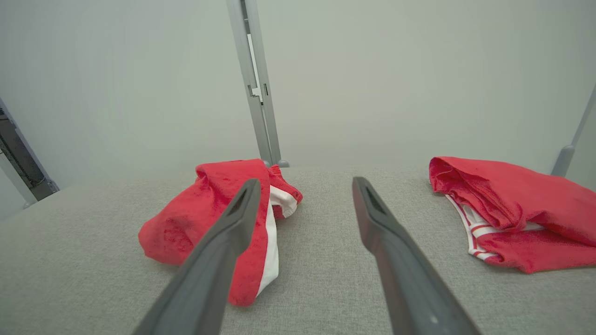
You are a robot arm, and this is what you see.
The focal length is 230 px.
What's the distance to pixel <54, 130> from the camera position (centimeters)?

roughly 85 centimeters

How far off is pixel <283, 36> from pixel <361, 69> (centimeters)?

roughly 24 centimeters

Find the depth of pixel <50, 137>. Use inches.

roughly 34 inches

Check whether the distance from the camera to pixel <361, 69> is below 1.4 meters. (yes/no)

yes

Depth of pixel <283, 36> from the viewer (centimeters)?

roughly 64 centimeters

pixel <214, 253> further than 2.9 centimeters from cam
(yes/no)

yes

